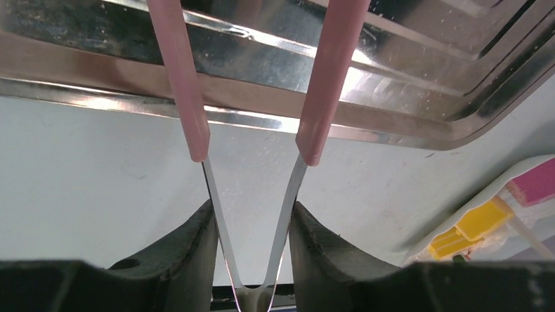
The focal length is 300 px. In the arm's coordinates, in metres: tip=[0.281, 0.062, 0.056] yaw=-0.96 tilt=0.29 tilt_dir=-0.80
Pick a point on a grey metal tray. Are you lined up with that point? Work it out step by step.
Grey metal tray: at (455, 56)
Where the gripper would land: (232, 140)
Error right in the picture ≈ 0.141 m
Error up in the picture ≈ 0.033 m
Picture right, in the arm's axes = (cos(yaw), sin(yaw)) = (cos(-0.96), sin(-0.96)) = (0.574, -0.819)
Picture up, in the arm's axes = (-sin(yaw), cos(yaw)) = (0.819, 0.574)
Move = error right * picture right + error up * picture up = 0.141 * (0.574, -0.819) + 0.033 * (0.819, 0.574) = (0.108, -0.097) m
Goal = tip + move = (0.281, 0.062) + (0.108, -0.097) = (0.389, -0.035) m
Length of the move = sqrt(0.108^2 + (-0.097)^2) = 0.145 m
Lined up (within 0.02 m)? 0.145 >= 0.02, so no
